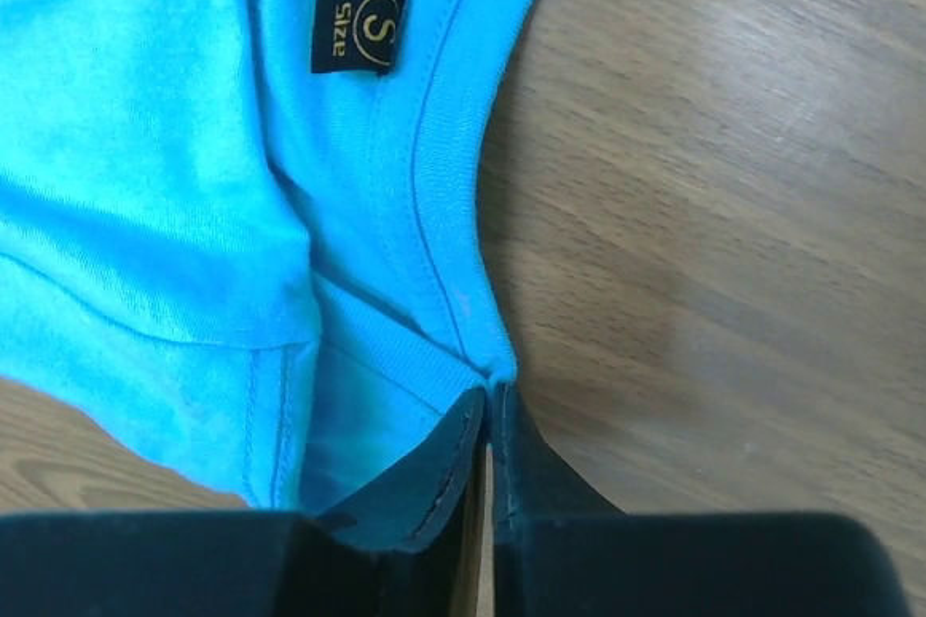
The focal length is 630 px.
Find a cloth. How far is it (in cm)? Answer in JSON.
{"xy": [243, 275], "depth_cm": 14.2}
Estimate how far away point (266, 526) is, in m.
0.03
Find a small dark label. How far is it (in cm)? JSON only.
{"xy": [356, 27], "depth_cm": 11.9}
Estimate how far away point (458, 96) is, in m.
0.13
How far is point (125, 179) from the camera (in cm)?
14.1
